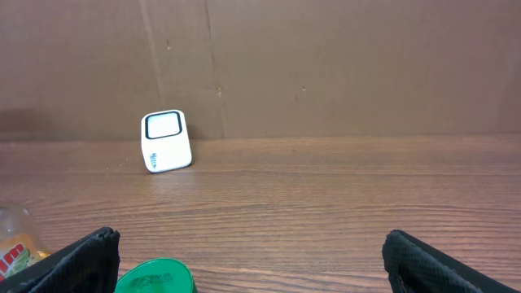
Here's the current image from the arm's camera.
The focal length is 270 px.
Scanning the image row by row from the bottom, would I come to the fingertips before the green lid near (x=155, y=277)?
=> no
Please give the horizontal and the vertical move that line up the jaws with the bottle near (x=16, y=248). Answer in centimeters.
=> 20.6 to the left, then 10.1 down
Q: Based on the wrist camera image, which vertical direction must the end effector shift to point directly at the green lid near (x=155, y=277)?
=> down
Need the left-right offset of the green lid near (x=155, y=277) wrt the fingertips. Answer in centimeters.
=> 8.2 to the left
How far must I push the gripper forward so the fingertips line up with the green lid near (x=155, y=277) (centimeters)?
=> 7.3
